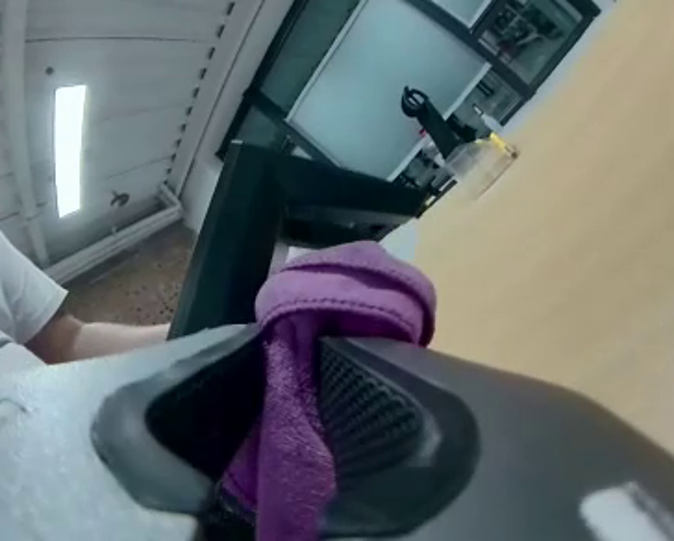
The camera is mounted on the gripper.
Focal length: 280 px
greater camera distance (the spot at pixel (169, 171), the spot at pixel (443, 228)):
spot at pixel (169, 171)
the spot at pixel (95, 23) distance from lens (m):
0.87
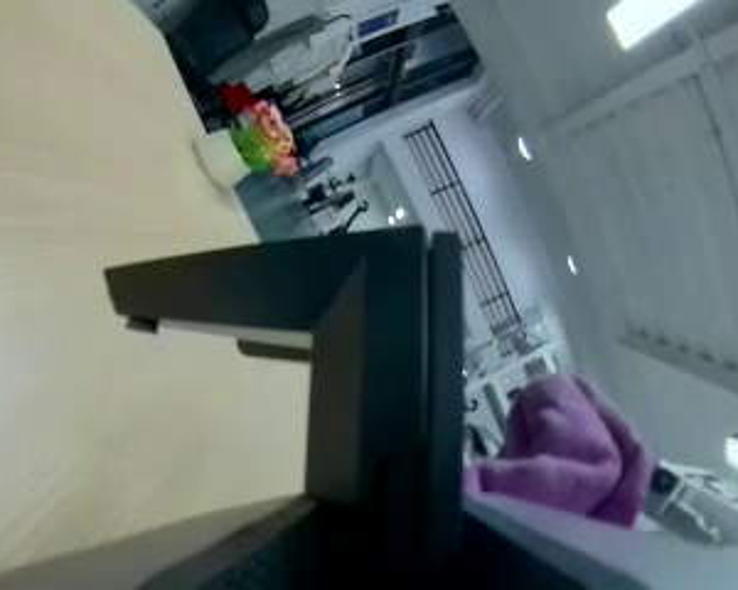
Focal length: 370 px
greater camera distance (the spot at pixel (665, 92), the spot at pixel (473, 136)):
spot at pixel (473, 136)
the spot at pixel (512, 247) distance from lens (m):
4.65
